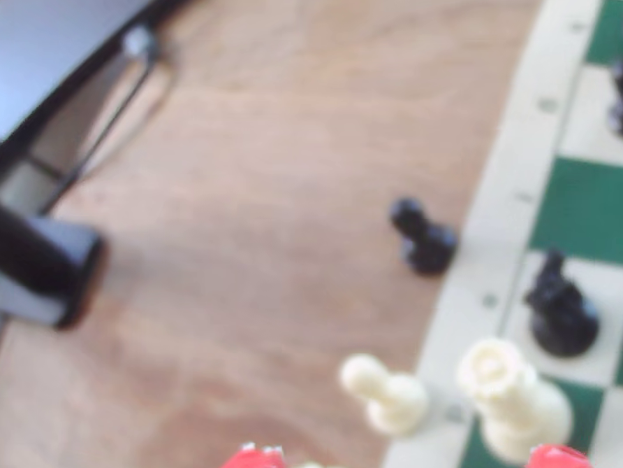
Now find how far point (x=431, y=383) is from point (x=499, y=143). Answer in millimetres. Answer in a sentence.
=> As the crow flies, point (x=499, y=143) to point (x=431, y=383) is 88 millimetres.
Which has the larger depth value, point (x=70, y=252) or point (x=499, y=143)? Answer in a sentence.
=> Comparing point (x=499, y=143) and point (x=70, y=252), the more distant object is point (x=70, y=252).
Checking: how far is point (x=70, y=252) from point (x=344, y=327), in millimetres? Answer in a sentence.
=> The direct distance between point (x=70, y=252) and point (x=344, y=327) works out to 132 millimetres.
How much is the distance from point (x=193, y=342) to point (x=598, y=166), in millimetres? Tell me briefly.
=> Straight-line distance, point (x=193, y=342) to point (x=598, y=166): 153 millimetres.
What's the camera's distance to point (x=598, y=166), in millimetres? Answer in a sentence.
=> Point (x=598, y=166) lies at roughly 270 millimetres from the camera.
